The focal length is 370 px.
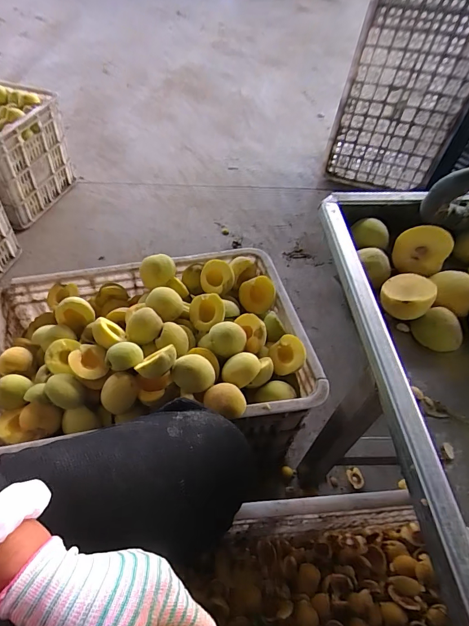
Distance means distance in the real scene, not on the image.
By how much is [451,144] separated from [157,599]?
143.9 centimetres

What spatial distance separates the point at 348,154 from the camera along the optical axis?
143.2 centimetres

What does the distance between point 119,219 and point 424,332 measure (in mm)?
1071

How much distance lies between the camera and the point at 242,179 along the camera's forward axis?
1474 mm

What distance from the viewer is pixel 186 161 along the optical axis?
1502mm

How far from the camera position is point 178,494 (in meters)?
0.327

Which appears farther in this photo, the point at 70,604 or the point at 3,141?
the point at 3,141

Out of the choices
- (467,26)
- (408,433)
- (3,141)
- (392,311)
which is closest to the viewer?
(408,433)

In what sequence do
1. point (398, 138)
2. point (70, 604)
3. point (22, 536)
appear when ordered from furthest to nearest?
point (398, 138) → point (22, 536) → point (70, 604)

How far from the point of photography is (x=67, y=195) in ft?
4.380

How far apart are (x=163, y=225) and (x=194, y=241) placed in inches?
4.76

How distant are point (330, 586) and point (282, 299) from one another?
1.478 feet

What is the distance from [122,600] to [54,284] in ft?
1.991

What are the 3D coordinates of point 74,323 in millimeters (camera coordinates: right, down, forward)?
(-285, 23, 631)

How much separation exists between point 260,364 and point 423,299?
0.218 metres

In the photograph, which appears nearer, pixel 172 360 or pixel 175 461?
pixel 175 461

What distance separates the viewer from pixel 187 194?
1412 millimetres

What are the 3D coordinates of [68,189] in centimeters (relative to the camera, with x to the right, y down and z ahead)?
(-60.2, -42.6, 134.9)

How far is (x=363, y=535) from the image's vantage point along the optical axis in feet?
1.779

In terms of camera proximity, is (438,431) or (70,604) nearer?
(70,604)

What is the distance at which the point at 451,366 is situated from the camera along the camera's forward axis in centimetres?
46.9

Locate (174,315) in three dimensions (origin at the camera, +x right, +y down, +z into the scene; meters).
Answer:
(-0.105, 0.010, 0.625)

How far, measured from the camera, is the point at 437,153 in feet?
4.385
